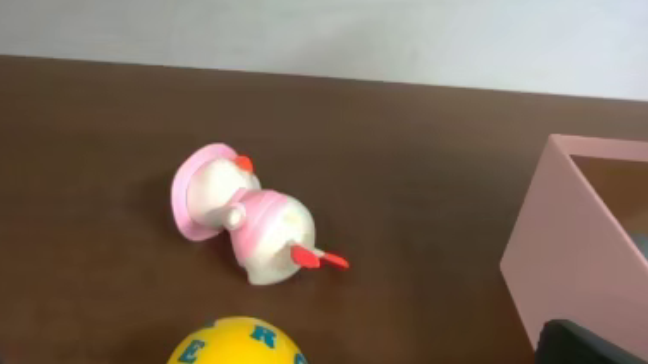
Q: closest to cam between the point at x=449, y=124 and the point at x=549, y=345?
A: The point at x=549, y=345
Q: Find the depth of the point at x=222, y=160. Roughly is fine.
A: 14 in
Q: Please determine how far apart the point at x=447, y=19 and the point at x=578, y=184 are. Roughly is fine.
A: 13 in
Q: I'm trying to tell which is farther from the camera, the point at x=330, y=110 or the point at x=578, y=184.
A: The point at x=330, y=110
Q: Can you measure the point at x=330, y=110 to the point at x=492, y=170? Roughly is fine.
A: 6 in
